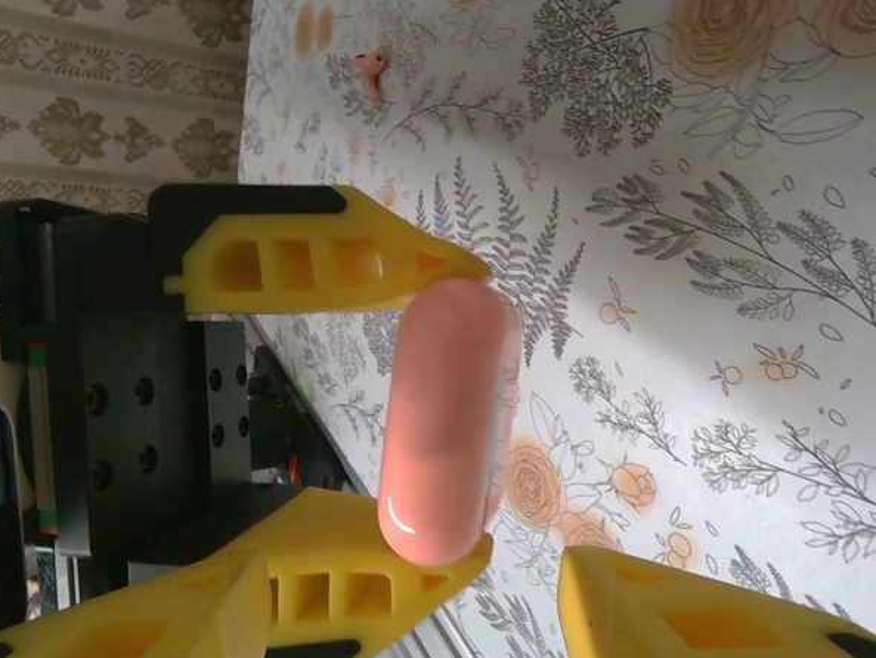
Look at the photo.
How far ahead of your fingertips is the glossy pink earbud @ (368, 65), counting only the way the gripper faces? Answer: 0.321 m.
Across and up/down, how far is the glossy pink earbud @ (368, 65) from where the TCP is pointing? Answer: Left: 0.022 m, up: 0.083 m.
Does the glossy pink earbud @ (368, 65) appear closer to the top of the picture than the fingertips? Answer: Yes.
